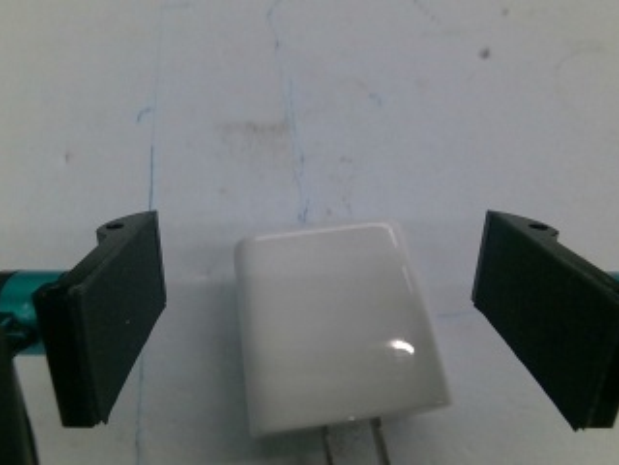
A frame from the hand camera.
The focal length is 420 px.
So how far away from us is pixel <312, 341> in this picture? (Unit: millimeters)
99 mm.
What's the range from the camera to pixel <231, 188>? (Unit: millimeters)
152 mm.
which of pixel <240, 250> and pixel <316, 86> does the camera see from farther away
Pixel <316, 86>.
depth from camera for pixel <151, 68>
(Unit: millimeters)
179 mm.
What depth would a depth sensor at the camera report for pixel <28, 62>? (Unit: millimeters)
178 mm.
